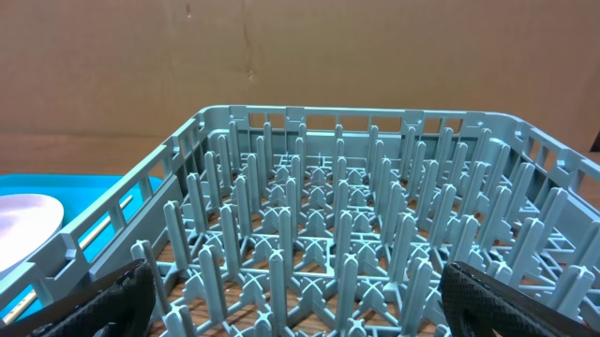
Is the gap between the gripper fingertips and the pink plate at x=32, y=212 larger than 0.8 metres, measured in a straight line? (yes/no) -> no
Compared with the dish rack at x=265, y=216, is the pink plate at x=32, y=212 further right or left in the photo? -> left
